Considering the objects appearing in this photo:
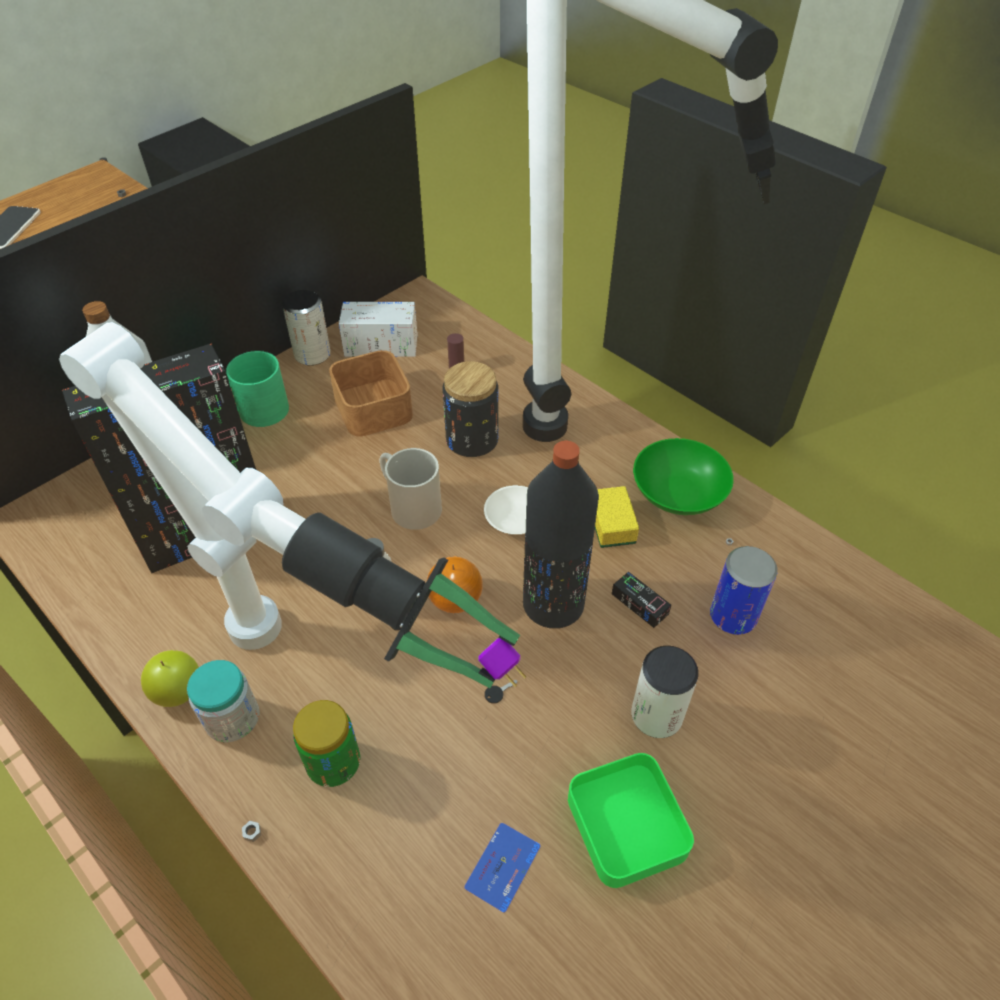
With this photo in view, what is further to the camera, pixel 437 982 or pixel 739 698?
pixel 739 698

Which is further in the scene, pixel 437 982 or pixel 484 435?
pixel 484 435

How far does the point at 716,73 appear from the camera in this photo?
3412 millimetres

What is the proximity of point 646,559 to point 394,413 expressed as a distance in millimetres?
482

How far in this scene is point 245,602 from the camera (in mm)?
1116

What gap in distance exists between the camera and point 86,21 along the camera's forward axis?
2.717 metres

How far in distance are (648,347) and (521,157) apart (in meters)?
1.372

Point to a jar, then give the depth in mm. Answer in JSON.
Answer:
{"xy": [326, 743], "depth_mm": 977}

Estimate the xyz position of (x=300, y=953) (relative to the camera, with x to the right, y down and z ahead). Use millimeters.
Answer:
(-367, 834, 1588)

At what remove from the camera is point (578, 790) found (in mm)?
1046

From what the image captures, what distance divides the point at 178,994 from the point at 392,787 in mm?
340

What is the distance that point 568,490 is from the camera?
1.008 meters

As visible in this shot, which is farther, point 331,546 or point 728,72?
point 728,72

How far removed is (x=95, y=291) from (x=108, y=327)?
1.433 feet

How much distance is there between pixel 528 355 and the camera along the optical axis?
1.581m

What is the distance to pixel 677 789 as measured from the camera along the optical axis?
1.050 m

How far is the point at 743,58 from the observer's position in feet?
3.270

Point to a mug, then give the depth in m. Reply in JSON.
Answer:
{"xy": [260, 396], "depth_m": 1.409}

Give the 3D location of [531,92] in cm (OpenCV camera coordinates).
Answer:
(3.7, -47.8, 101.3)
